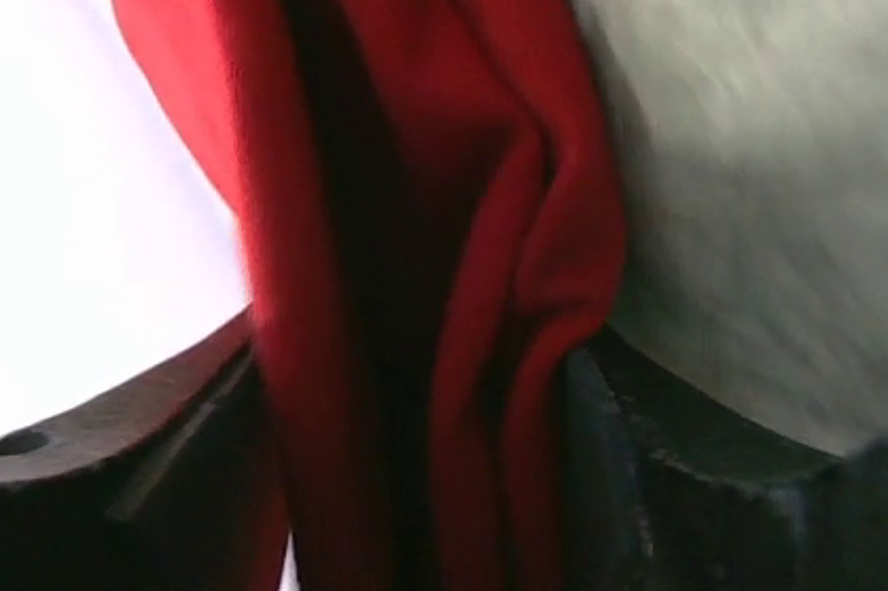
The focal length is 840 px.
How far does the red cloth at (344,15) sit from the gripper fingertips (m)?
0.06
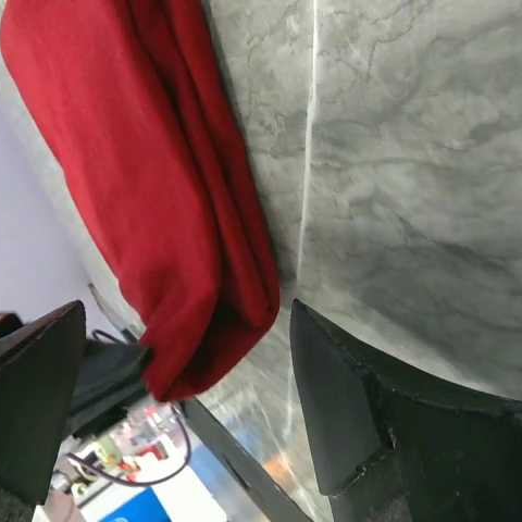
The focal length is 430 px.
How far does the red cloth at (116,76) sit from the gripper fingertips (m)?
0.09
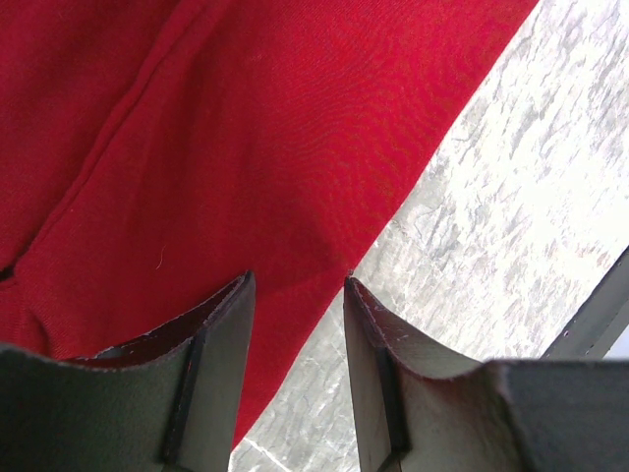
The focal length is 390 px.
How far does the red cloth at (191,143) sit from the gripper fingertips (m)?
0.06
